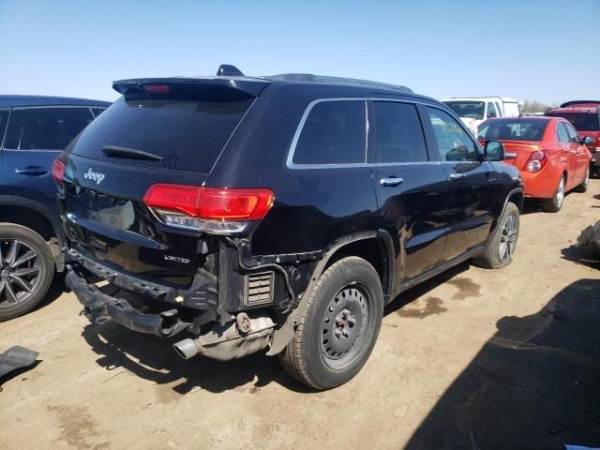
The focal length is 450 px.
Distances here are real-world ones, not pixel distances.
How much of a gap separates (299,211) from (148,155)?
0.89 meters

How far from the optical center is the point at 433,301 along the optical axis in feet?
14.7

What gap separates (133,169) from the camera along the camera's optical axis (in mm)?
2496

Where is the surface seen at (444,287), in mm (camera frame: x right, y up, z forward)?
(1548, -666, 4855)

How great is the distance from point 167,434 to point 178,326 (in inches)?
26.9

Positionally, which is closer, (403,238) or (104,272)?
(104,272)

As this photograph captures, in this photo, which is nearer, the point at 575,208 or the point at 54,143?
the point at 54,143

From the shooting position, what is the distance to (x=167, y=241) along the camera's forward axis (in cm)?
233

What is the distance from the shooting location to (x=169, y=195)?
90.1 inches

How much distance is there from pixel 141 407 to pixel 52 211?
214cm

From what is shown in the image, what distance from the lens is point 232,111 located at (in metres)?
2.50

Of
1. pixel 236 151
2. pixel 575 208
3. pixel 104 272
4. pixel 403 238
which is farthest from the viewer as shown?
pixel 575 208

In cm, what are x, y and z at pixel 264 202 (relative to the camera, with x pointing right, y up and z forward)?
(-18, 11, 231)

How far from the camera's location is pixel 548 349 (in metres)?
3.55

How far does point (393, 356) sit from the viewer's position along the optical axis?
11.4 feet

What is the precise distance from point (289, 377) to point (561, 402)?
177 cm

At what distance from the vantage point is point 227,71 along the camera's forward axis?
3.24 meters

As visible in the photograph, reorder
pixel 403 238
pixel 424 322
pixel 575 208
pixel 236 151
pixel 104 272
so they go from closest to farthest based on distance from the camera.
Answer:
pixel 236 151 → pixel 104 272 → pixel 403 238 → pixel 424 322 → pixel 575 208

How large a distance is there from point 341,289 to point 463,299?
7.04 ft

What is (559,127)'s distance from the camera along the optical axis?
8.12 metres

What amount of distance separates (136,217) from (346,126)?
4.75ft

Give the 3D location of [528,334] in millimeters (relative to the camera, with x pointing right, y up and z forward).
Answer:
(1913, -915, 3807)

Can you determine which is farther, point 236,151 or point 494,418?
point 494,418
